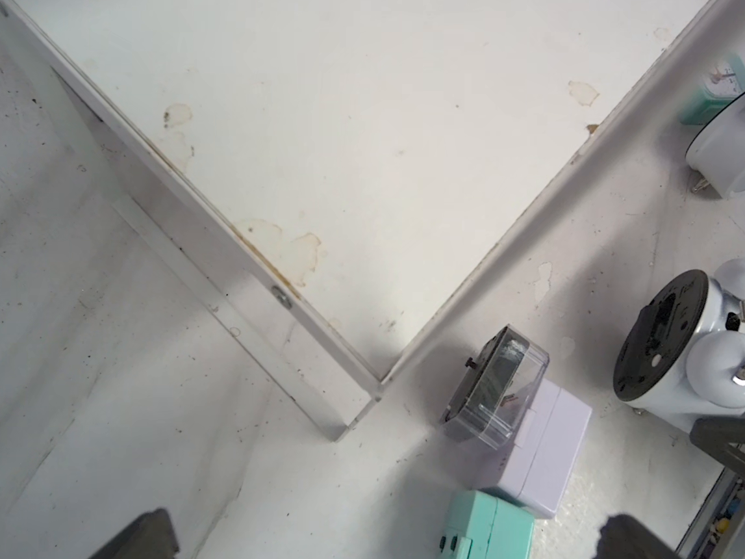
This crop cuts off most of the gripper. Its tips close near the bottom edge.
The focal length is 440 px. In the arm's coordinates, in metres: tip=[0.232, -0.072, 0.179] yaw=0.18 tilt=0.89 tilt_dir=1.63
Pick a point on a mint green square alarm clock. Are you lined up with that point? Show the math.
Mint green square alarm clock: pixel (486, 539)
Spot straight below the gripper: (349, 514)
Gap right in the picture ≈ 0.060 m
Gap up in the picture ≈ -0.009 m
Picture right, in the arm's axes = (cos(yaw), sin(yaw)) = (cos(0.18), sin(0.18)) = (0.984, 0.179)
Picture up, in the arm's axes = (-sin(yaw), cos(yaw)) = (-0.179, 0.984)
Move = gap right · picture right + gap up · picture up = 0.060 · (0.984, 0.179) + (-0.009) · (-0.179, 0.984) = (0.061, 0.002) m
Goal = tip + move = (0.232, -0.072) + (0.061, 0.002) = (0.293, -0.070) m
Distance to move = √(0.061² + 0.002²) = 0.061 m
Lined up (within 0.02 m)? 0.061 ≥ 0.02, so no
